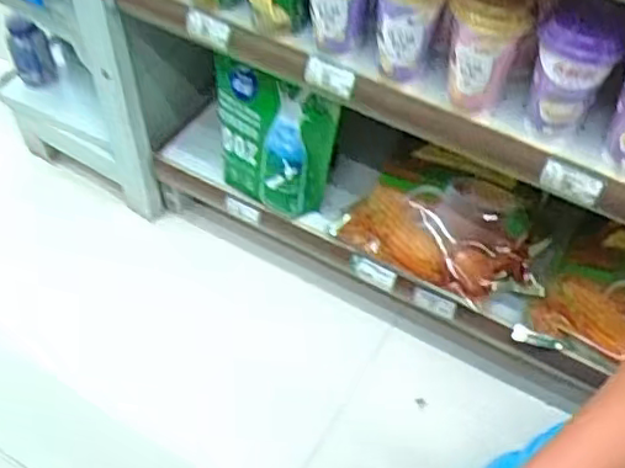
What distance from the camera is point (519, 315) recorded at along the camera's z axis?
3.378ft

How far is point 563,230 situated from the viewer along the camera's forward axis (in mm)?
1039

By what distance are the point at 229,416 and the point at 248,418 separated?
1.26 inches

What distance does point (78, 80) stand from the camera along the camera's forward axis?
1.158m

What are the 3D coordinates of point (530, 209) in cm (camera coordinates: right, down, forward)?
(30.0, -3.3, 101.5)

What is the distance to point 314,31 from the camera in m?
0.797

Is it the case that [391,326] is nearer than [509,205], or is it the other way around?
[509,205]

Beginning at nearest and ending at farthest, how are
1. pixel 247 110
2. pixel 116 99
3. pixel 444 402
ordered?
pixel 247 110
pixel 116 99
pixel 444 402

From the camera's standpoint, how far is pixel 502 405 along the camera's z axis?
1192mm

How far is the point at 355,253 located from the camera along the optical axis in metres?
1.063

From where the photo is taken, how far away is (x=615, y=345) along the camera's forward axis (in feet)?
3.235

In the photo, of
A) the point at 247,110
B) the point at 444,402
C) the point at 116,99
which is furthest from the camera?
the point at 444,402

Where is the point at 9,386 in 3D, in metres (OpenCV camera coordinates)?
(-0.445, 0.223, 1.092)

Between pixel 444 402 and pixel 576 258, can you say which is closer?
pixel 576 258

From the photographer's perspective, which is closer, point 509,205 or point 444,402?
point 509,205

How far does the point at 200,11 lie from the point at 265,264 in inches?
19.35

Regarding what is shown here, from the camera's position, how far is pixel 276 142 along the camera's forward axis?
1012 mm

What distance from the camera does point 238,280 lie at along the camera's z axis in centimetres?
120.4

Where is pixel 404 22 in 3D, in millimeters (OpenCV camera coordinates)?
(91, -208, 726)

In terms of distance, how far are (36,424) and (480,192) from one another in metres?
0.696

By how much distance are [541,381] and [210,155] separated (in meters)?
0.614

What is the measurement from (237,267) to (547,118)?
0.607 m

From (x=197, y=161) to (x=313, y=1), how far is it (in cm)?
43.9
